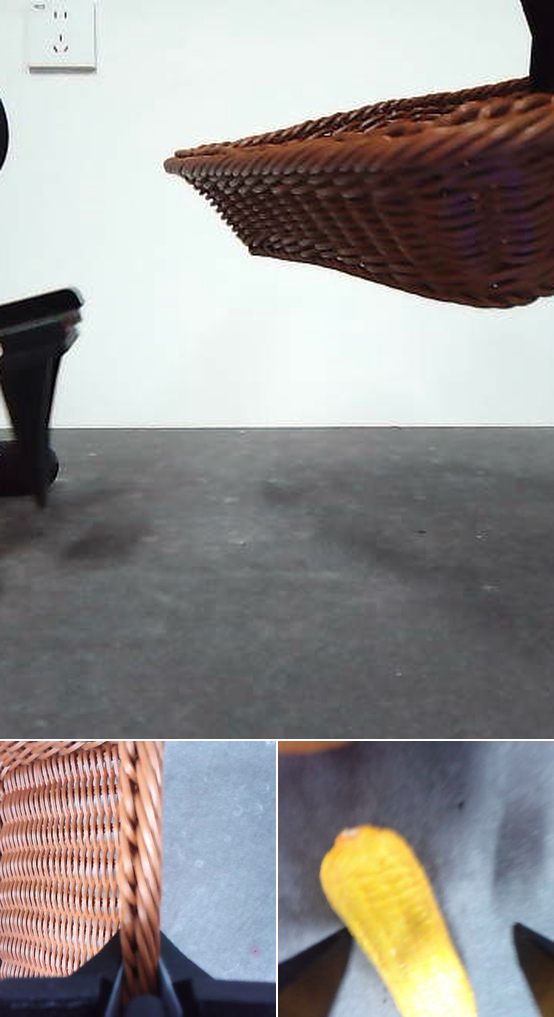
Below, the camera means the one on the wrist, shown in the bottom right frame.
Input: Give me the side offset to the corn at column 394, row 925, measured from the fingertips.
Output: Just about 16 mm to the left.
